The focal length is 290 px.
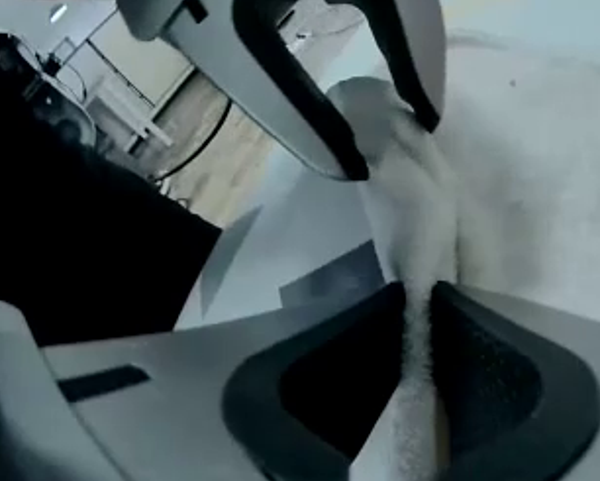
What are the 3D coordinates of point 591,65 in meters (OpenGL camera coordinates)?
(0.163, 0.093, -0.093)

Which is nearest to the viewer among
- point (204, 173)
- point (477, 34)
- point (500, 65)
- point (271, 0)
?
point (271, 0)

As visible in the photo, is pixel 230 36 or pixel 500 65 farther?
pixel 500 65

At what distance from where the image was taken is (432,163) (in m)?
0.117

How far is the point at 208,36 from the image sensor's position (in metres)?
0.099

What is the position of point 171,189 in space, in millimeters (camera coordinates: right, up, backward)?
(-863, 297, -2073)

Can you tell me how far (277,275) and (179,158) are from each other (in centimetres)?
228.9

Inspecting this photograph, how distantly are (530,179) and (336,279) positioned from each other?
0.355 ft

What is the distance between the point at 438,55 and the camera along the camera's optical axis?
0.274ft

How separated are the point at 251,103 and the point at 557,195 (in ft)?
0.445

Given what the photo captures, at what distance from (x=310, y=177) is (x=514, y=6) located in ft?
0.704

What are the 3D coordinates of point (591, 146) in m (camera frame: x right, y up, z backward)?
(0.133, 0.036, -0.089)

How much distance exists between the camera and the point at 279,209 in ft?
0.665

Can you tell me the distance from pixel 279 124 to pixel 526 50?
170 millimetres

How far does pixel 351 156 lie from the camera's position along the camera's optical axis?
11.0 cm

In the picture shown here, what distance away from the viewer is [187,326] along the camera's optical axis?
21.4 centimetres

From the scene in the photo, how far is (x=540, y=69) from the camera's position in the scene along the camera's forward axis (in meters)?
0.115

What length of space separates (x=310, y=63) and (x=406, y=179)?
203.4 cm

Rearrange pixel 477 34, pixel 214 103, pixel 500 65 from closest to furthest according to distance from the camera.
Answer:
pixel 500 65 < pixel 477 34 < pixel 214 103

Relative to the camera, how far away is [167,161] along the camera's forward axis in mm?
2306

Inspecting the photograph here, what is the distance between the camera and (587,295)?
81mm

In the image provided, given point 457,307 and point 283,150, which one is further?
point 283,150

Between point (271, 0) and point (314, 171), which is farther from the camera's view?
point (314, 171)
